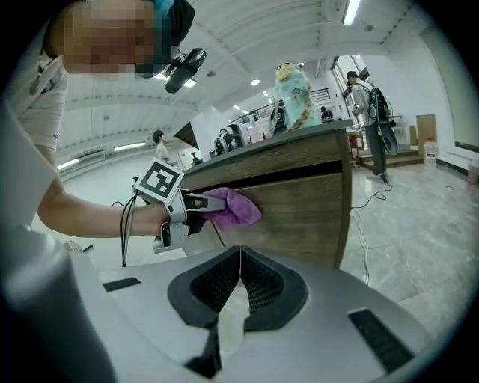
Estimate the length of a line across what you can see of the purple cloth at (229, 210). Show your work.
Real size ≈ 10.5 cm
Edges: (224, 188), (234, 228)
Size in the image = √((234 − 224)² + (228 − 188)²) = 41 px
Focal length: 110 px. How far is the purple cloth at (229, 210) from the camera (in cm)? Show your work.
Distance = focal length × real size / size in the image = 110 × 10.5 / 41 = 28.2 cm
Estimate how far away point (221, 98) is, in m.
2.75
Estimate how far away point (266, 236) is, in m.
0.29
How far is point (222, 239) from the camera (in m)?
0.39
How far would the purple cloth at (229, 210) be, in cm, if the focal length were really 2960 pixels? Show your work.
Distance = focal length × real size / size in the image = 2960 × 10.5 / 41 = 758.0 cm
